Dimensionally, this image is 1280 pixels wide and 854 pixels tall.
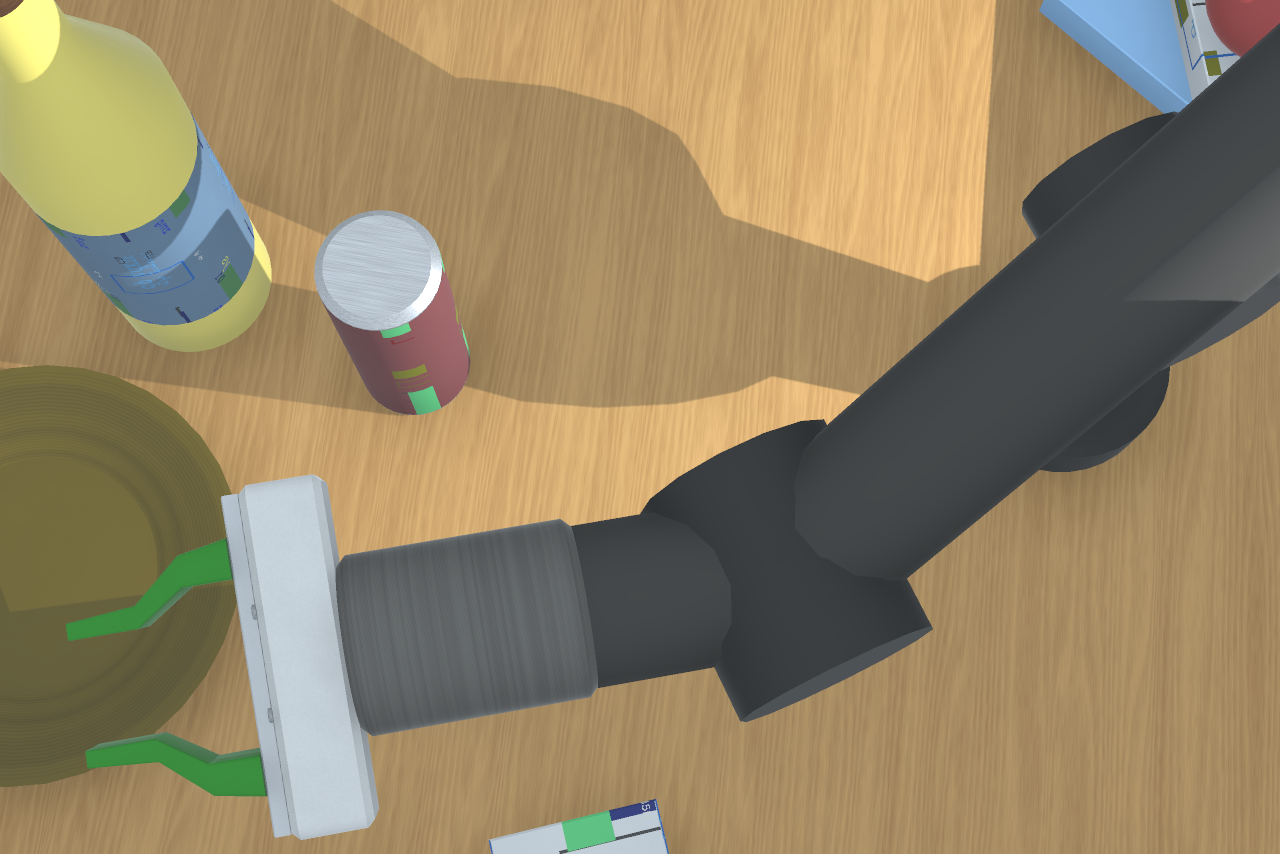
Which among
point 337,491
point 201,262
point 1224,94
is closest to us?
point 1224,94

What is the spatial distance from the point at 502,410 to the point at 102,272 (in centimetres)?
19.8

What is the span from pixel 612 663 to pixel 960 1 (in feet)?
1.572

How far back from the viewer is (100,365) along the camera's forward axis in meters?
0.847

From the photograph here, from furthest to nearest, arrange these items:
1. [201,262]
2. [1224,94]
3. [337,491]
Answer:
[337,491] → [201,262] → [1224,94]

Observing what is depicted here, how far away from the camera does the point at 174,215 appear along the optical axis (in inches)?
28.19

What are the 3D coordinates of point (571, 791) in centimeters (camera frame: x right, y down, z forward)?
(-3.1, 16.6, 79.2)

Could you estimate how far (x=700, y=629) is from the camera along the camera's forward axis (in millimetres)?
567

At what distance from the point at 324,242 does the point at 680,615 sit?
10.06 inches

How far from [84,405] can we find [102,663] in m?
0.123

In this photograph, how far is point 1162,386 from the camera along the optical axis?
31.84 inches

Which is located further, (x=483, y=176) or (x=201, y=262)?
(x=483, y=176)

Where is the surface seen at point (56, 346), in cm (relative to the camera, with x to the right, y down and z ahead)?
(-28.5, -3.9, 85.0)

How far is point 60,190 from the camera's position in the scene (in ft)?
2.184

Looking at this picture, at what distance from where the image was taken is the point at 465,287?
85.8 cm

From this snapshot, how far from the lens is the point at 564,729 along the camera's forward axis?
31.48 inches

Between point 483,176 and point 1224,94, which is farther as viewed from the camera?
point 483,176

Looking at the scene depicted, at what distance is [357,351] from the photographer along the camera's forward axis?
754mm

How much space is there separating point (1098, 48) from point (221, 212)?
44.4 centimetres

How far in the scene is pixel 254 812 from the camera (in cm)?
78.9

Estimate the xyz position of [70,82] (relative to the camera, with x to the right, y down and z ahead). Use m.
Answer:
(-0.207, -0.125, 0.632)

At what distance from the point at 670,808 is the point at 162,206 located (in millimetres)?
345

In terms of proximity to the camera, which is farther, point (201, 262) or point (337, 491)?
point (337, 491)
